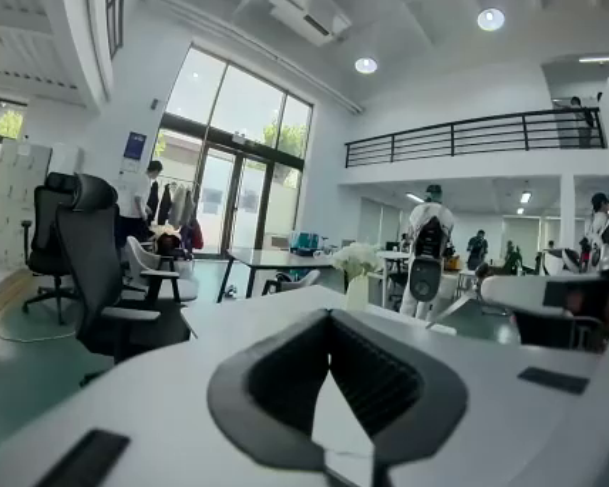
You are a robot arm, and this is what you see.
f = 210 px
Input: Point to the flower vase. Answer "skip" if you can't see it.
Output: [357, 271]
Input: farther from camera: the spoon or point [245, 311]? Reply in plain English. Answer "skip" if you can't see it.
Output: skip
